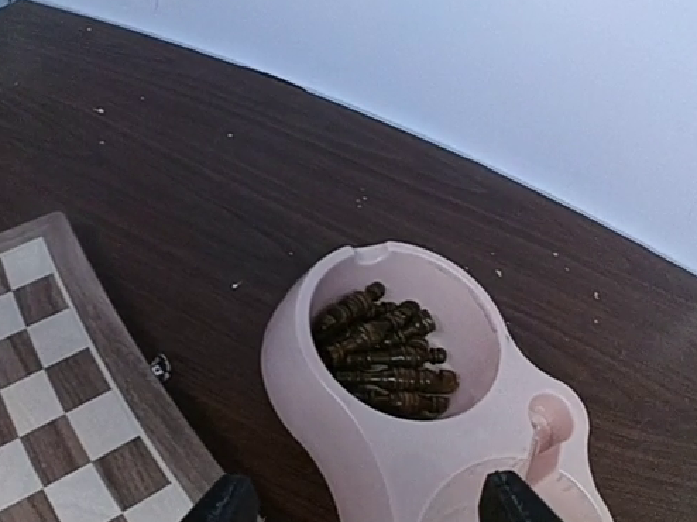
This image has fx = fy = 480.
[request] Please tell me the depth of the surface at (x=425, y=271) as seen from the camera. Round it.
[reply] 33 cm.
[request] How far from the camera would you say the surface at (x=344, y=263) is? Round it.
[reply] 31 cm.
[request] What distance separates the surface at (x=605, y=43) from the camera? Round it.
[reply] 41 cm.
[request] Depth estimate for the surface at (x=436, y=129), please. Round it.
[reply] 54 cm.
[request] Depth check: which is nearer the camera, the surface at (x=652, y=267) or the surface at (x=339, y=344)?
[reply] The surface at (x=339, y=344).
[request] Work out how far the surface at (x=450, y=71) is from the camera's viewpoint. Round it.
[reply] 49 cm.
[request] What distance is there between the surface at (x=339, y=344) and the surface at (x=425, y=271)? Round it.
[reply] 8 cm.
